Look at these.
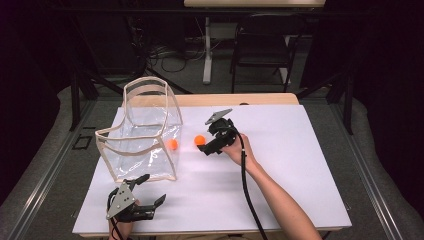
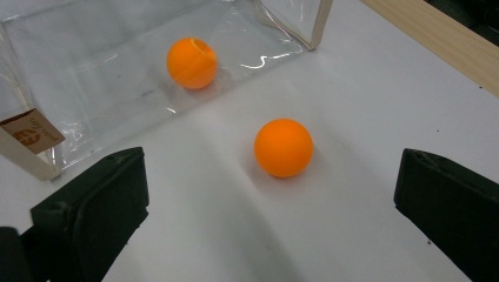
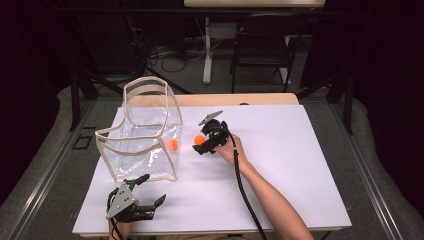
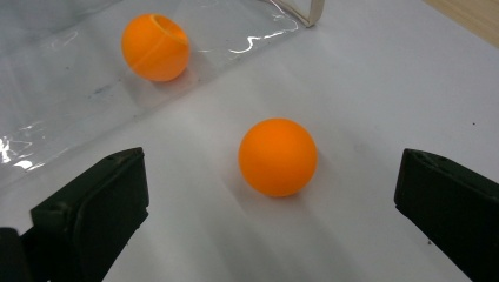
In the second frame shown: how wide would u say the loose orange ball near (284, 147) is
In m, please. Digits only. 0.039
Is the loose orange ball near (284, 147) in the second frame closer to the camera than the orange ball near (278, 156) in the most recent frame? no
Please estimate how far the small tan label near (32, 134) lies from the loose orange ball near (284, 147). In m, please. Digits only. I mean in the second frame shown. 0.148
